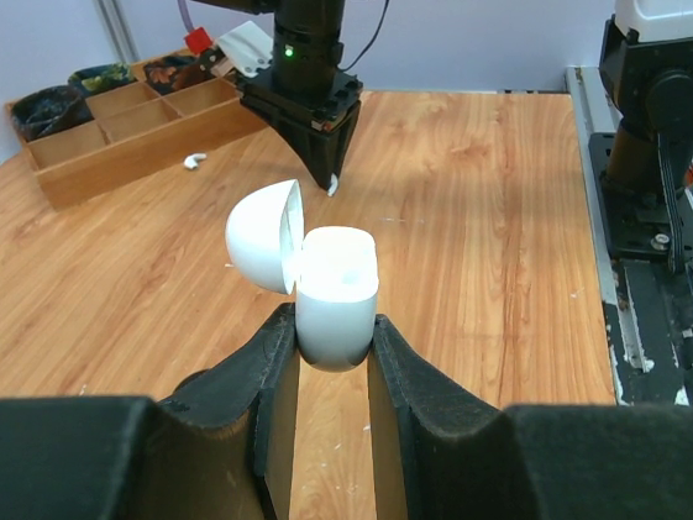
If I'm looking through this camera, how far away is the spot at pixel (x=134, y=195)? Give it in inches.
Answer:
About 20.9 inches
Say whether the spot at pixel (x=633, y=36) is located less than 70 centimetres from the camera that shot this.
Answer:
Yes
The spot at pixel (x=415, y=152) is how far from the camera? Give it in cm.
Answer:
About 54.4 centimetres
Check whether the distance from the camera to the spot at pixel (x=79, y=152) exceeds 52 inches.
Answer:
No
